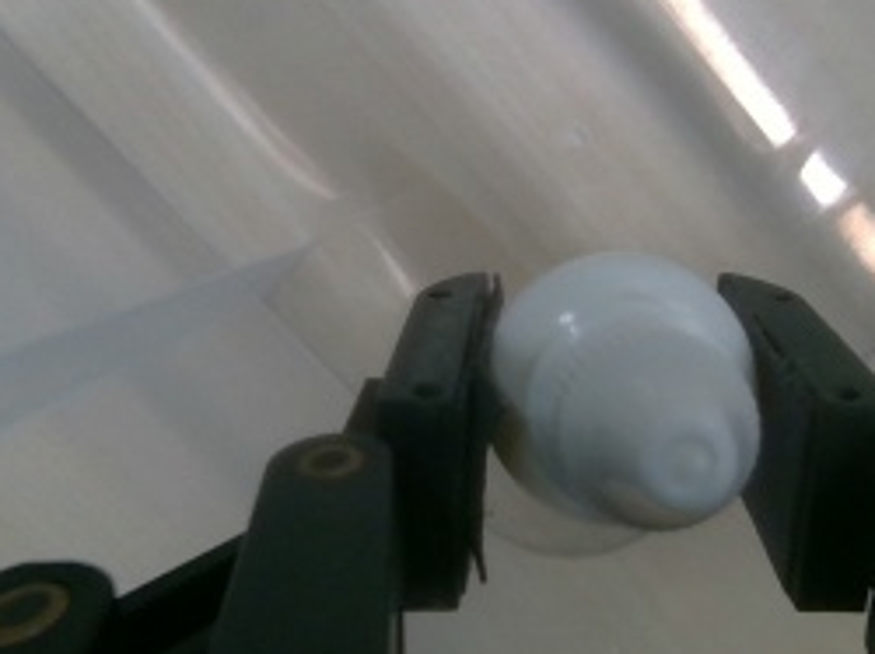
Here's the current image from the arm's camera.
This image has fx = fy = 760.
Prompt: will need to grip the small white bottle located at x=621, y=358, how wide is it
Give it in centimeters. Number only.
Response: 2.6

